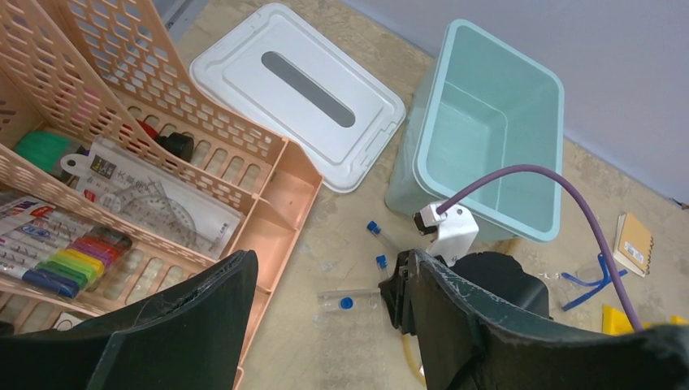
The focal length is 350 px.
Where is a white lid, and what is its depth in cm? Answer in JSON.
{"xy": [274, 71], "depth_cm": 52.0}
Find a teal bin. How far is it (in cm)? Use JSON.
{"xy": [484, 126], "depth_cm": 64.5}
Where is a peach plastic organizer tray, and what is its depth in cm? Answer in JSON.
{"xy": [82, 95], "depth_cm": 30.3}
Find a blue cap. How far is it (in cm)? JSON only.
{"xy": [371, 227], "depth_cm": 50.5}
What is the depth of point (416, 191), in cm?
44.2
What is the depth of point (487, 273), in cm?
27.8
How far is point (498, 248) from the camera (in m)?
0.58
